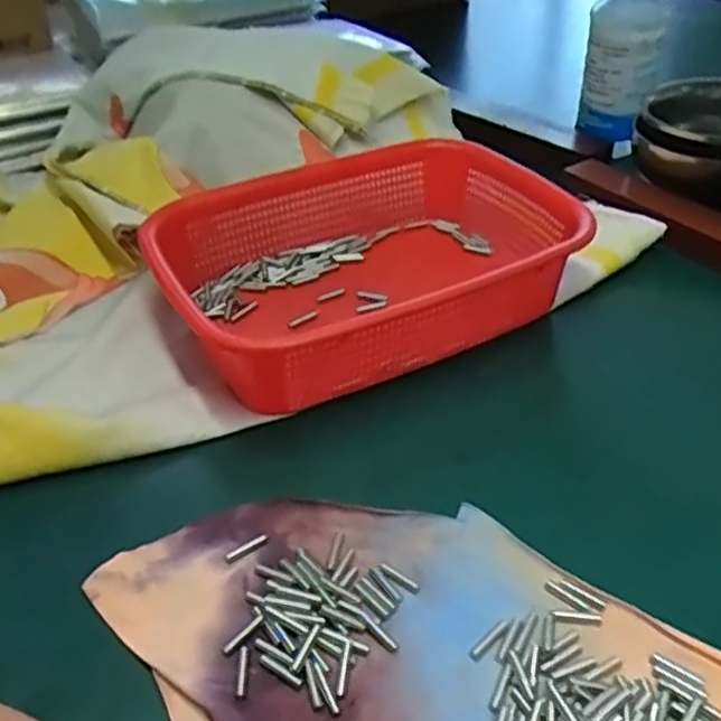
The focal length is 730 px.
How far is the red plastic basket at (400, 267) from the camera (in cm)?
53.0
